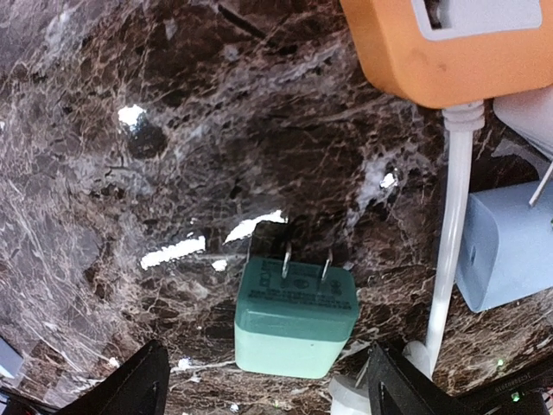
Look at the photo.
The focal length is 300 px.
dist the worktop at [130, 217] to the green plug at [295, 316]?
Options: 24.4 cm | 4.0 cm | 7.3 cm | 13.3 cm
7.3 cm
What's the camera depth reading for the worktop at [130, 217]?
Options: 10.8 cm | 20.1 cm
10.8 cm
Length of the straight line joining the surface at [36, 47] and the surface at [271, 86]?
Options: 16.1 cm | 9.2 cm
9.2 cm
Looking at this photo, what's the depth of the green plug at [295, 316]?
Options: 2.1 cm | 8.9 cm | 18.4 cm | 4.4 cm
8.9 cm
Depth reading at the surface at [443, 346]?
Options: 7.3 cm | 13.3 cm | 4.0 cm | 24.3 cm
13.3 cm
